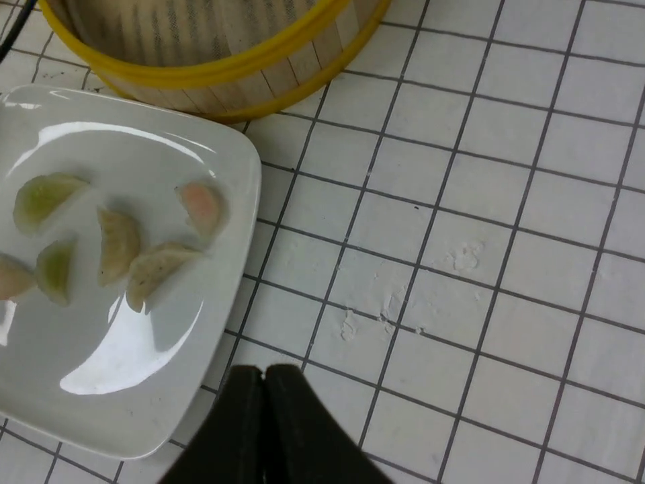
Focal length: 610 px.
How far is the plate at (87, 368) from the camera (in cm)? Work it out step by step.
Real span ~ 23.8 cm
Opposite edges: (24, 424), (152, 107)
Apparent span = sqrt((152 - 24)**2 + (424 - 107)**2) = 342 px
Depth = focal length * real span / apparent span = 610 * 23.8 / 342 = 42.5 cm
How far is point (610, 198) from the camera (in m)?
0.36
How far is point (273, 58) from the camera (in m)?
0.37
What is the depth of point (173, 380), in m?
0.40
